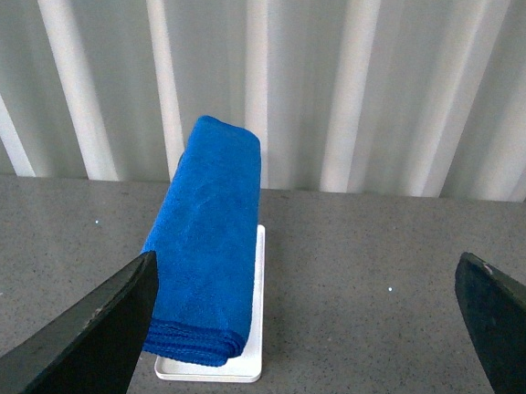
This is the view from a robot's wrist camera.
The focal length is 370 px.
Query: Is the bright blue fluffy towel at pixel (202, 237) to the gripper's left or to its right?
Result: Confirmed: left.
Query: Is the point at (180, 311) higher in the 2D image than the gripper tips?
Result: No.
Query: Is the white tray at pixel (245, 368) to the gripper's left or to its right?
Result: Confirmed: left.
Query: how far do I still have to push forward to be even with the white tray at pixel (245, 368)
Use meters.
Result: About 0.154 meters along the axis.
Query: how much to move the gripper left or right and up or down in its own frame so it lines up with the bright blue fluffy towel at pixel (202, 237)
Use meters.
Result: You'd move 0.069 meters left and 0.131 meters down.
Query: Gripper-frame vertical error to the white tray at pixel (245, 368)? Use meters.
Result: The gripper should go 0.276 meters down.
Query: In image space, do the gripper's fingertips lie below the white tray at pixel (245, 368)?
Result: No.
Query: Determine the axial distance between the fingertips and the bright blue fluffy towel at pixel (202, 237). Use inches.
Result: Still 7.3 inches.
